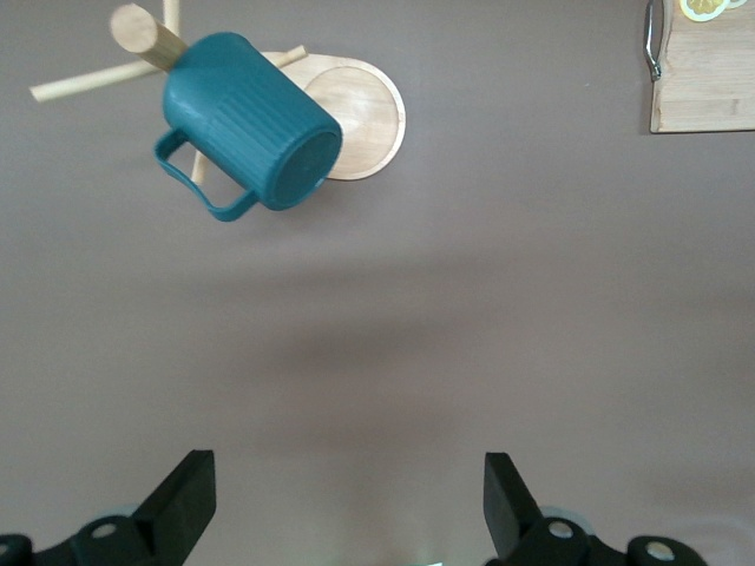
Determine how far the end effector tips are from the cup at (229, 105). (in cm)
23.4cm
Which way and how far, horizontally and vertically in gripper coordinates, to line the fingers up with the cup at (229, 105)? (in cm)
left by 8.6cm, then up by 16.7cm
